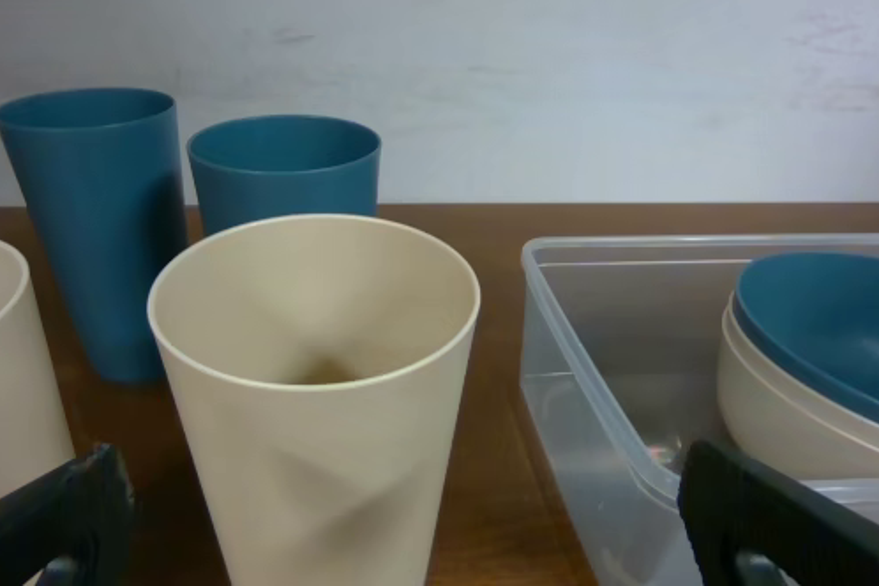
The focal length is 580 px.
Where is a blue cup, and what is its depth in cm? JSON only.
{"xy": [90, 138], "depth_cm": 27.9}
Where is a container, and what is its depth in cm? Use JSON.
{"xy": [629, 293], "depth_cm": 35.8}
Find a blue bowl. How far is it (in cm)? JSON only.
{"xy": [856, 320], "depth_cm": 36.1}
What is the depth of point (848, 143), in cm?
68.3
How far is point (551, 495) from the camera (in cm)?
30.9
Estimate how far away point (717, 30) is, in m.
0.600
